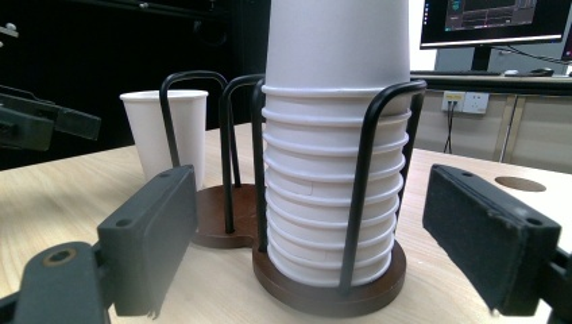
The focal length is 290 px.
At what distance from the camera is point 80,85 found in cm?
97.7

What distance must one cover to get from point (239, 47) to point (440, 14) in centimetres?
102.9

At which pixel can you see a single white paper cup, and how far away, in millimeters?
(149, 128), 280 millimeters

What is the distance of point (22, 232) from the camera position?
25.2 centimetres

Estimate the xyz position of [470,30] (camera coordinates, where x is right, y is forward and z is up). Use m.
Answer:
(0.904, 1.416, 0.645)

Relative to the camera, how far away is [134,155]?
0.465 m

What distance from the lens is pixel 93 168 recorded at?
411mm

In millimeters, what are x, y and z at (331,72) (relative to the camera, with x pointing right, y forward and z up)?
(21, 133, 41)

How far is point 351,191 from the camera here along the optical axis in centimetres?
14.9

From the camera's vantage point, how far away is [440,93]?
50.67 inches

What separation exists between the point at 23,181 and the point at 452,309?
1.555 ft

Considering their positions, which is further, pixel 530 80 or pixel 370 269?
pixel 530 80

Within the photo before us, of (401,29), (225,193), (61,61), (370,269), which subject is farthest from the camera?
(61,61)

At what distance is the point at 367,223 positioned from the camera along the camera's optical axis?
158 millimetres

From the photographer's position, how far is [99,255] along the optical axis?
7.0 cm

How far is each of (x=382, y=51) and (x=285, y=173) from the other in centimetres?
7.6

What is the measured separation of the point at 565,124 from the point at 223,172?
1393 millimetres

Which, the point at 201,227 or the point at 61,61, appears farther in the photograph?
the point at 61,61
